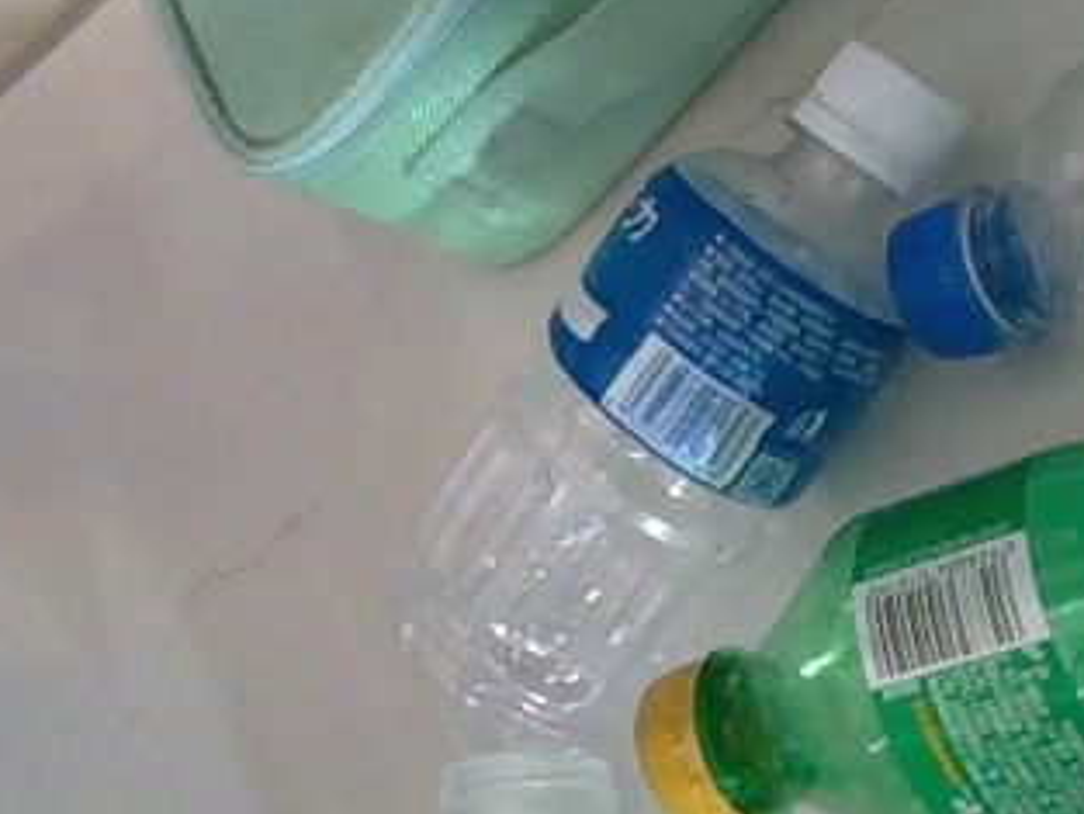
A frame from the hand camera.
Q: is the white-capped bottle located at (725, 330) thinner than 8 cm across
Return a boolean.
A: True
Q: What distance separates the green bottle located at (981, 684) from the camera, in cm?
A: 20.0
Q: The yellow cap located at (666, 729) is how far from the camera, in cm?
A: 25.5
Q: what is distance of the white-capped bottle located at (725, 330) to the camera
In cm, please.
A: 25.7
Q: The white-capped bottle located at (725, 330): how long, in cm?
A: 15.7
